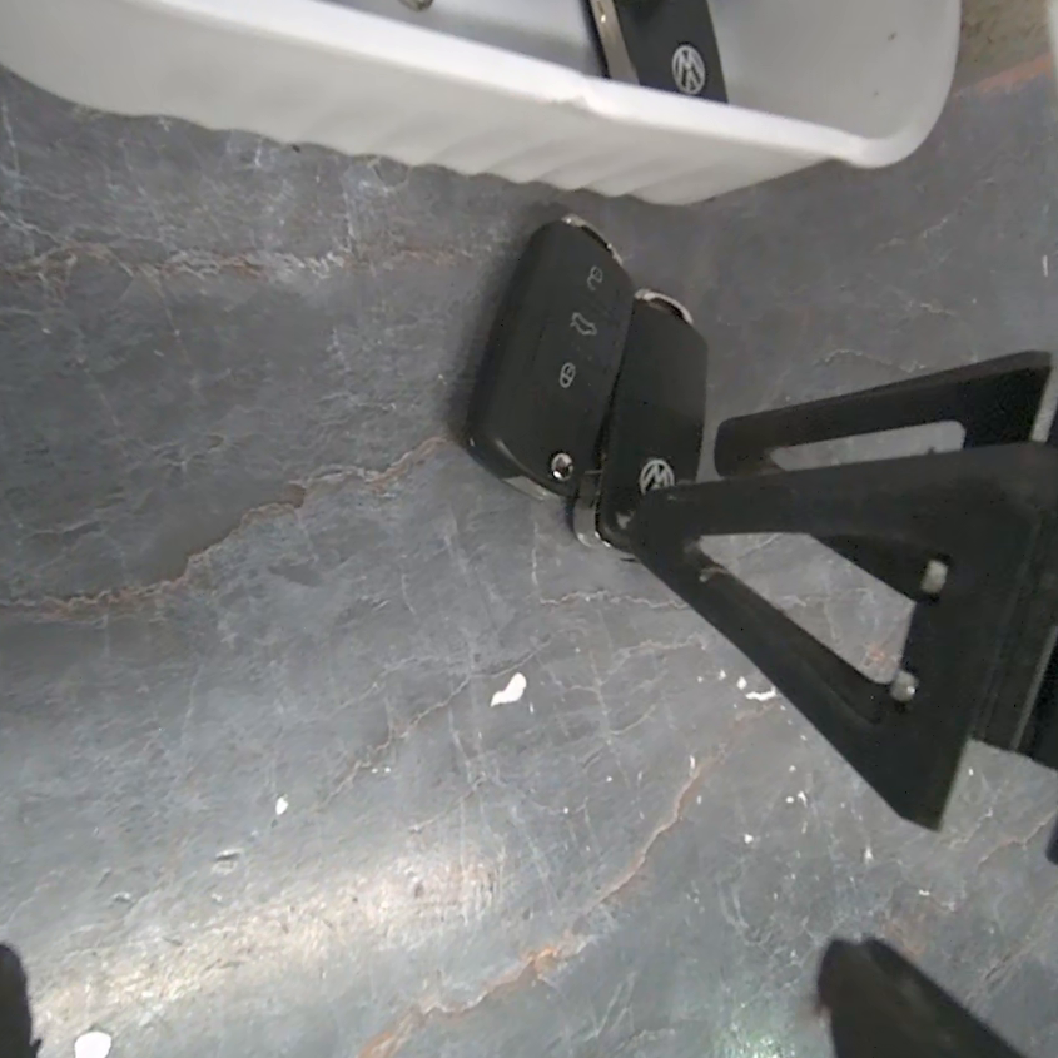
Longest visible extent of the black key @ [539, 398], in millimetres?
Answer: 67 millimetres
Depth to the white storage box, please. Use millimetres.
Answer: 121 millimetres
Depth of the black key @ [539, 398] from the viewer, in millimetres?
Answer: 204 millimetres
If you stretched a string from the white storage box @ [147, 34] straight to the black key @ [539, 398], how long would it be, in millimetres?
Answer: 114 millimetres
